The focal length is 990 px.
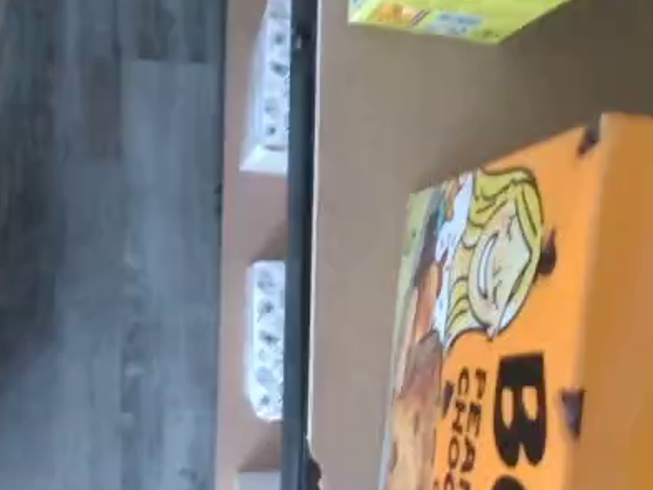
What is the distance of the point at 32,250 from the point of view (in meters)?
0.992

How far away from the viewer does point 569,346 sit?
16.2 cm

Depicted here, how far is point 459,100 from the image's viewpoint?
31.0 centimetres

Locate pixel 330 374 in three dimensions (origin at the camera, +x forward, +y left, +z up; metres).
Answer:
(0.301, -0.001, -0.039)

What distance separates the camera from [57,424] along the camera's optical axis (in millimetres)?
986

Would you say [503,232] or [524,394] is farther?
[503,232]

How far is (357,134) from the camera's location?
305mm

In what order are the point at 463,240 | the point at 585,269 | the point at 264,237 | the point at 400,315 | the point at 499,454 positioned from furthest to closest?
the point at 264,237
the point at 400,315
the point at 463,240
the point at 499,454
the point at 585,269

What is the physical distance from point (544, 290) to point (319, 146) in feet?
0.457

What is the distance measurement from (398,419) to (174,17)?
32.31 inches

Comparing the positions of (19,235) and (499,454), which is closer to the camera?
(499,454)

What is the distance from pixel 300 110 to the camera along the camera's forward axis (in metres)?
0.329

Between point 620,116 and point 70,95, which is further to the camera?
point 70,95

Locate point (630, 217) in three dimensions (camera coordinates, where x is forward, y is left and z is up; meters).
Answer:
(0.162, -0.050, 0.004)

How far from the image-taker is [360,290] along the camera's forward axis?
11.93 inches

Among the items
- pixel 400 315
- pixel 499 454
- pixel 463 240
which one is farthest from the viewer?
pixel 400 315

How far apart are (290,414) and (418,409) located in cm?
9.2

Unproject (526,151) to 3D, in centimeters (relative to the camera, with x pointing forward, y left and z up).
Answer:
(20.0, -4.0, 1.9)

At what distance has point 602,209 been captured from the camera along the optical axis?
161 millimetres

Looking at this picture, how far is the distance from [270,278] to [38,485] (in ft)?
1.234

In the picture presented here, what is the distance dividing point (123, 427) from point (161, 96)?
33.3cm

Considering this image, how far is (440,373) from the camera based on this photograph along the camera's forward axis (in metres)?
0.235
